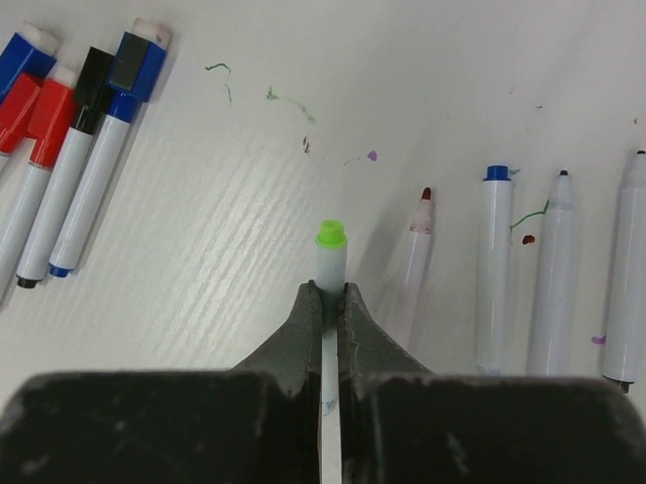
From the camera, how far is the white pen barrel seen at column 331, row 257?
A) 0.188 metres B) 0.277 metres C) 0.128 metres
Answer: C
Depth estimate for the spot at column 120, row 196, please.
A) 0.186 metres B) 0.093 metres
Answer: A
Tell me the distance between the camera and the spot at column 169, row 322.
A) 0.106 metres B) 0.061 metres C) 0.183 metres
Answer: C
